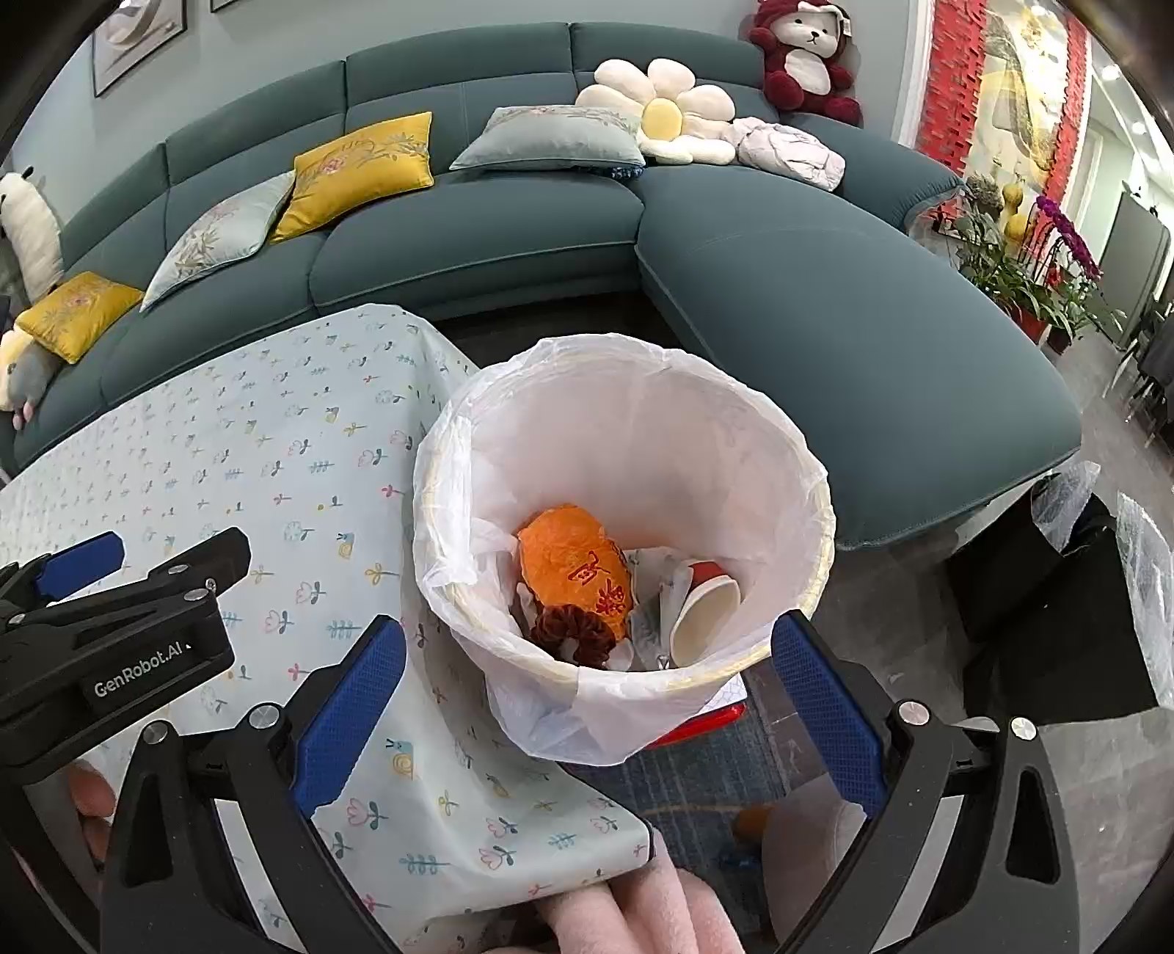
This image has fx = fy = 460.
Prompt: Measure the white plastic bag @ 633,432 to the orange wrapper @ 569,558, straight line. (Unit: millimetres)
Response: 122 millimeters

Prompt: Estimate the physical length of the orange wrapper from the picture. (Unit: millimetres)
Response: 128 millimeters

Prompt: What's the camera depth reading for the white plastic bag @ 633,432 (millimetres)?
Response: 375 millimeters

Prompt: What's the minimum gripper opening that fits around the orange wrapper (millimetres)?
Response: 86 millimeters

